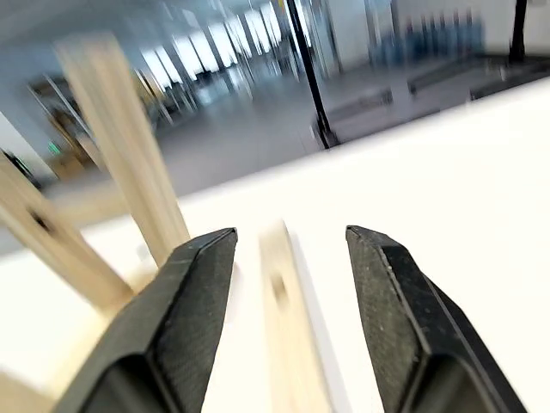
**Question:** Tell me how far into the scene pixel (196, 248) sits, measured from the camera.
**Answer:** Around 7.6 centimeters.

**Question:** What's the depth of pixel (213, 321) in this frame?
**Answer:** Roughly 7.8 centimeters.

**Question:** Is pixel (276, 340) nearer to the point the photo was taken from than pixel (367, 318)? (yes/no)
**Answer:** no

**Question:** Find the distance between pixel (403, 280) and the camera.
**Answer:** Looks like 6.3 centimeters.

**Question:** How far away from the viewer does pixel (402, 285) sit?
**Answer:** The camera is 6.2 centimeters from pixel (402, 285).

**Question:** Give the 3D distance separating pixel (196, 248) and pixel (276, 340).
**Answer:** My estimate is 13.6 centimeters.

